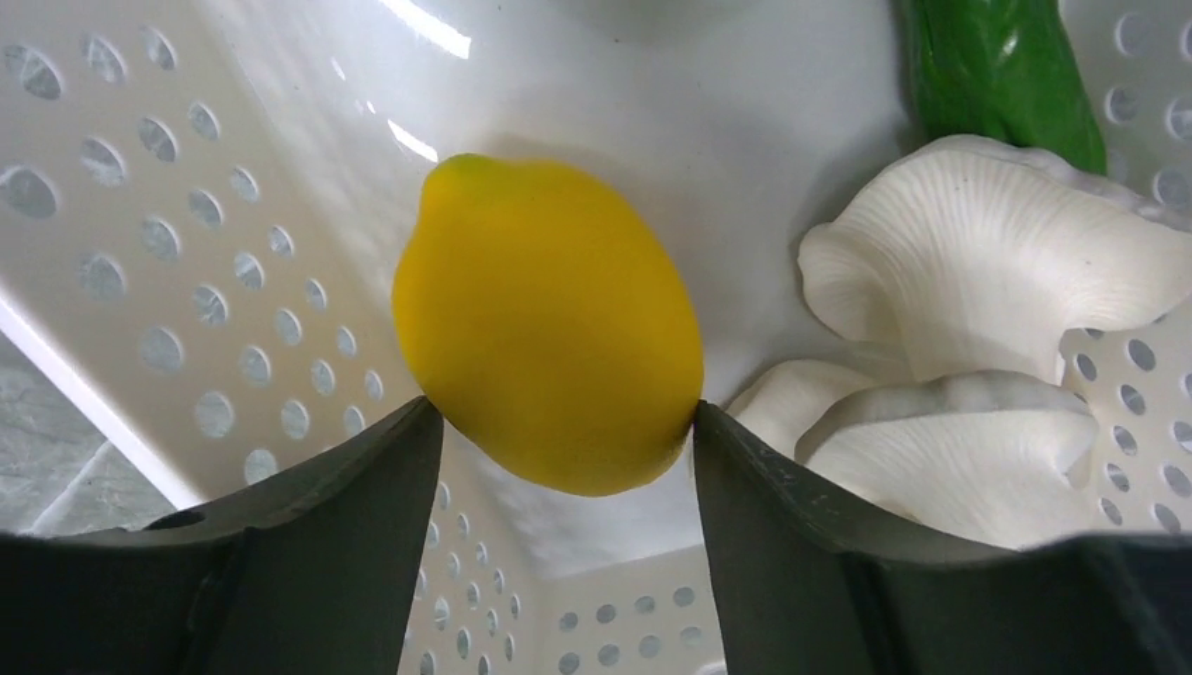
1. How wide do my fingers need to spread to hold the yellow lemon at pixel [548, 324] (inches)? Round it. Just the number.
3
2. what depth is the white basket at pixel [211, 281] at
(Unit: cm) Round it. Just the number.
11
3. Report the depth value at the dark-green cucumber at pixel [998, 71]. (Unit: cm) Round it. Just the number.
12
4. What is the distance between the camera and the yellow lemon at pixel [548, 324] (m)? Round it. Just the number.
0.13
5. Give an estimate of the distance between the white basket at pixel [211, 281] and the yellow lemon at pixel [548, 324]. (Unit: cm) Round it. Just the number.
6
